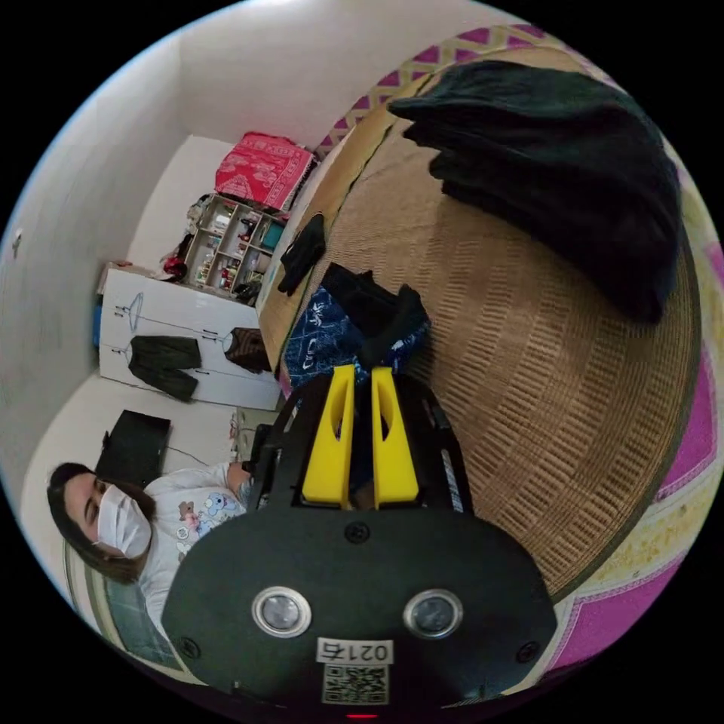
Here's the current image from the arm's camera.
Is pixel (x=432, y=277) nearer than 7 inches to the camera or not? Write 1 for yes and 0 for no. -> 0
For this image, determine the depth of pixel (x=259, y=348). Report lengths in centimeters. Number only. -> 229.6
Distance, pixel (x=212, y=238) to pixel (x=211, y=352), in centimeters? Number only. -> 141.6
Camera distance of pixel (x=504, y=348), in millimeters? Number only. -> 185
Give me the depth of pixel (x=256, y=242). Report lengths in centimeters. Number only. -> 218.6
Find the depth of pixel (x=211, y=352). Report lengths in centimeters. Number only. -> 207.7
